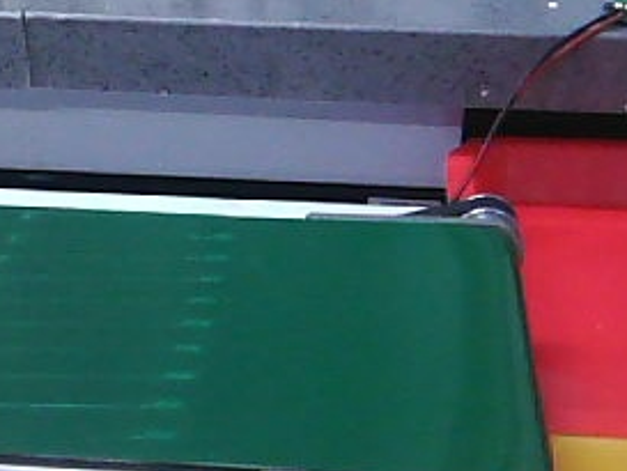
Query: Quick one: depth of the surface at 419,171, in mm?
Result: 597
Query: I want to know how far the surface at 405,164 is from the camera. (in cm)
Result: 59.6
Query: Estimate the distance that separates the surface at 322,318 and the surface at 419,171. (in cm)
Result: 25.4
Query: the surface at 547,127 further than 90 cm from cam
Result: Nope.
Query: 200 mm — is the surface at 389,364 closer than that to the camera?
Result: Nope.
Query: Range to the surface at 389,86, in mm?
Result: 560
